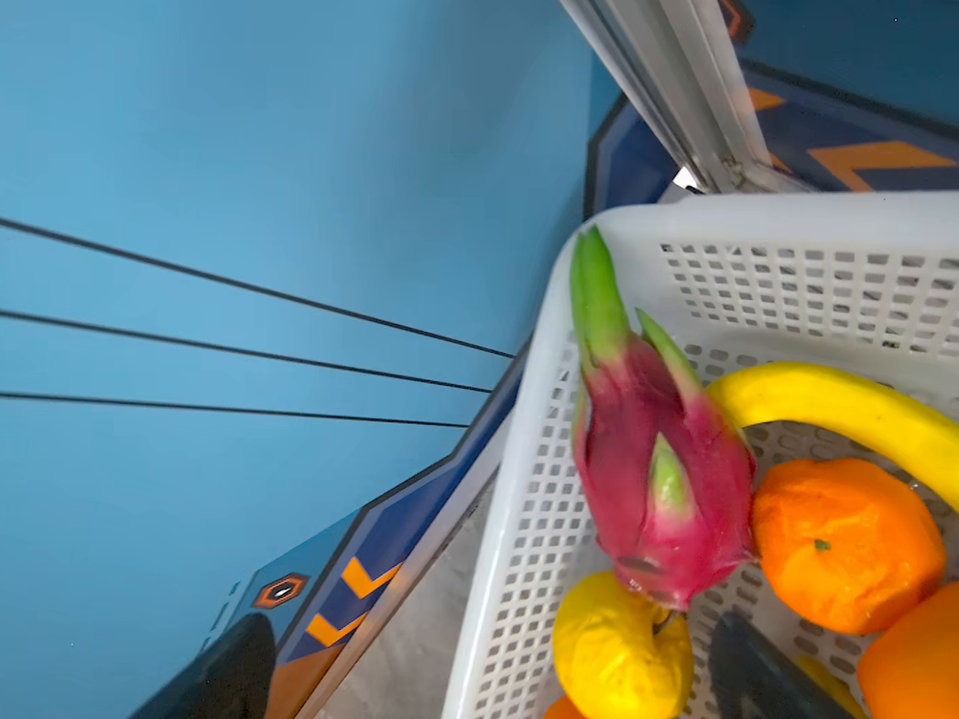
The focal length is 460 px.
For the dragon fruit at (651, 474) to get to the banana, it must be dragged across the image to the right.
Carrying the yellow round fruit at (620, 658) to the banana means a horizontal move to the right in the frame.
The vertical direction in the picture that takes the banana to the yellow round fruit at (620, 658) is down.
